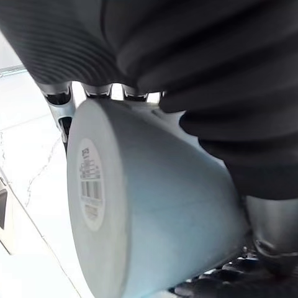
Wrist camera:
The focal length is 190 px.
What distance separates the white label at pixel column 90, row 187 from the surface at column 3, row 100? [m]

0.586m

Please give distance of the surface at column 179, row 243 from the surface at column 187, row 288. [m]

0.023m

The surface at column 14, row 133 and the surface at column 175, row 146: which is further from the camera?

the surface at column 14, row 133

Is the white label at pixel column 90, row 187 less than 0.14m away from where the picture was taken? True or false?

true

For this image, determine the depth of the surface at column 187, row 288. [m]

0.076m

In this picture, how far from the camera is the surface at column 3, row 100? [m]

0.516m

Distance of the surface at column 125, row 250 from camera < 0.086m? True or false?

true

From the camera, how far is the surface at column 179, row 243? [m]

0.069m

